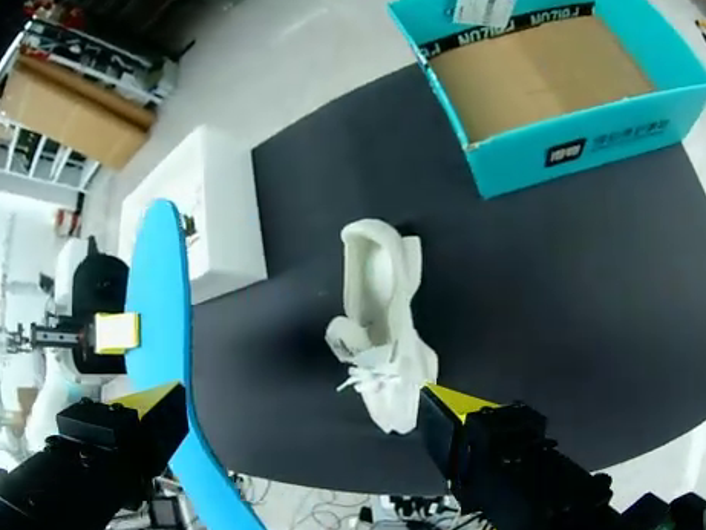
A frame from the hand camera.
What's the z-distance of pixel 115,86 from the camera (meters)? 2.215 m, roughly.
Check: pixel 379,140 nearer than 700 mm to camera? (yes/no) yes
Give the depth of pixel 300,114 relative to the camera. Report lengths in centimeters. I'd estimate 166.0 cm.
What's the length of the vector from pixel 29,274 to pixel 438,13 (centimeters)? 479.6 cm
